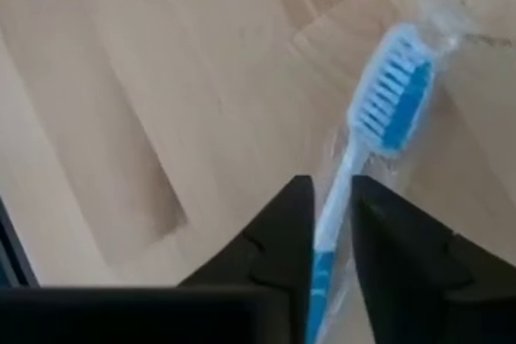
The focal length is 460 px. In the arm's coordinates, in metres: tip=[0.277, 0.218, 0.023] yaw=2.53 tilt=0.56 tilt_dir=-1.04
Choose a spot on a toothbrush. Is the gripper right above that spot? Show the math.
Toothbrush: at (392, 92)
Going straight down, the gripper lands at: (359, 173)
Gap right in the picture ≈ 0.011 m
Gap up in the picture ≈ 0.024 m
Picture right, in the arm's axes = (cos(yaw), sin(yaw)) = (cos(2.53), sin(2.53)) = (-0.819, 0.574)
Picture up, in the arm's axes = (-sin(yaw), cos(yaw)) = (-0.574, -0.819)
Move = gap right * picture right + gap up * picture up = 0.011 * (-0.819, 0.574) + 0.024 * (-0.574, -0.819) = (-0.023, -0.013) m
Goal = tip + move = (0.277, 0.218) + (-0.023, -0.013) = (0.254, 0.205) m
Distance to move = sqrt((-0.023)^2 + (-0.013)^2) = 0.026 m
Lined up (within 0.02 m)? 0.026 >= 0.02, so no
